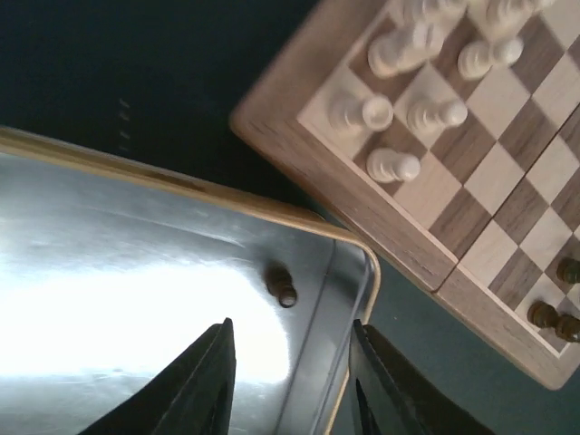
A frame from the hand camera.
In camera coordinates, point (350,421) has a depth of 9.3 inches.
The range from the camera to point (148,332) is 7.2 inches.
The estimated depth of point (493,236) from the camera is 8.0 inches.
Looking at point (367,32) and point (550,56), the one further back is point (550,56).
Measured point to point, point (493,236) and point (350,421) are 5.9 inches apart.
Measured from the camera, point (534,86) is 7.4 inches away.
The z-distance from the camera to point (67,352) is 6.9 inches.
